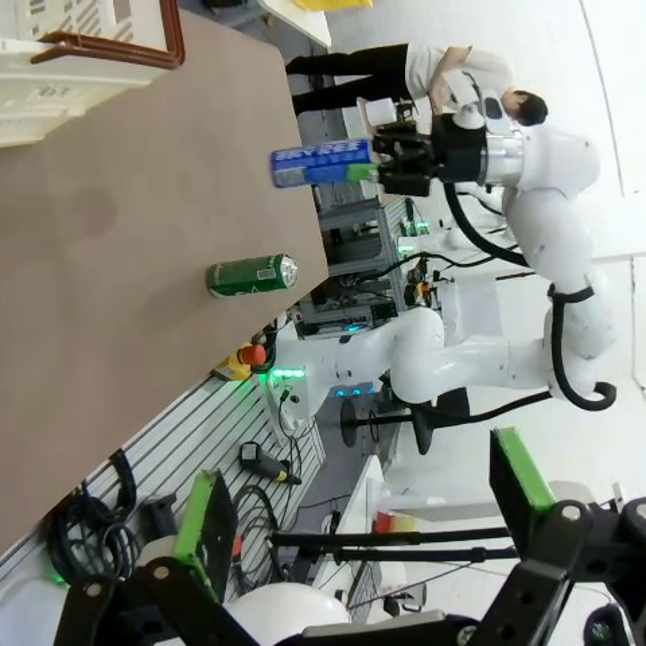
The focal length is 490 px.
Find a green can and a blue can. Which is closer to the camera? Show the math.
Green can: pixel (269, 272), depth ≈ 67.8 cm
Blue can: pixel (308, 164), depth ≈ 59.4 cm
Comparison: 59.4 < 67.8
Closer to the camera: blue can
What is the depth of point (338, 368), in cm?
107.5
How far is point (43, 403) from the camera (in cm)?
41.6
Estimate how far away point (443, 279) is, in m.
2.97
